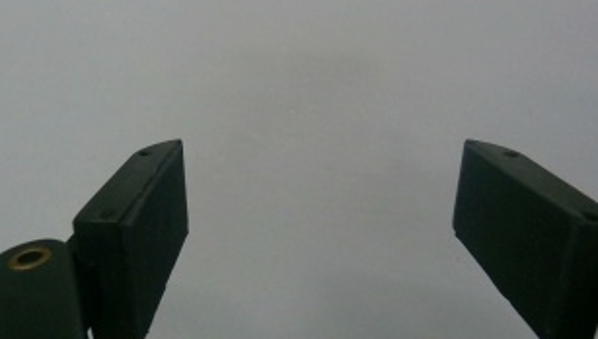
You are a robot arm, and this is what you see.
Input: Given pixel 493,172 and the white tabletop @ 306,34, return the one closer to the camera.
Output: Pixel 493,172.
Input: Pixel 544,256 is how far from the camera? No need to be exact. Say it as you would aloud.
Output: Three inches.
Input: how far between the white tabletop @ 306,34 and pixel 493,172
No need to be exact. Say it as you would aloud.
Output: Six inches.
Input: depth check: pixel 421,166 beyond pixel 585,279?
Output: Yep.
